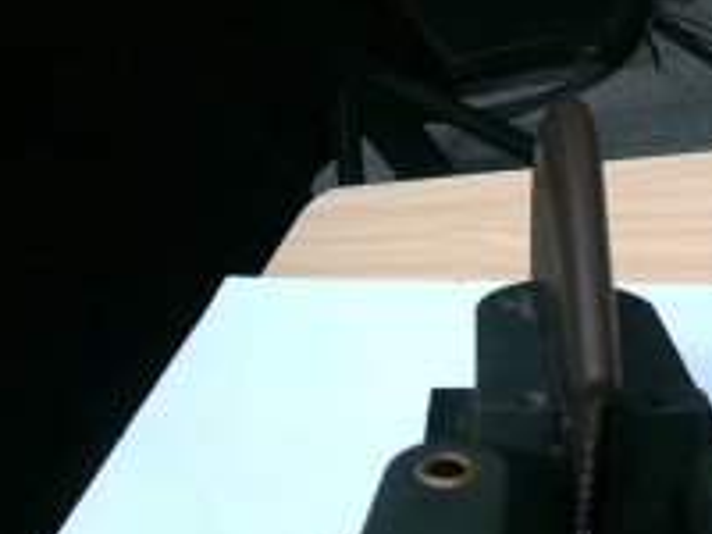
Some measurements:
Which object lies further away from the lens, the surface at column 211, row 272 or the surface at column 635, row 493? Reply in plain English.
That would be the surface at column 211, row 272.

What's the camera's distance to the surface at column 603, row 83, in centimeters? Reply in plain English.
It's about 155 centimetres away.

Range to the surface at column 439, row 90, in centimeters? Reply in plain English.
The surface at column 439, row 90 sits about 158 centimetres away.

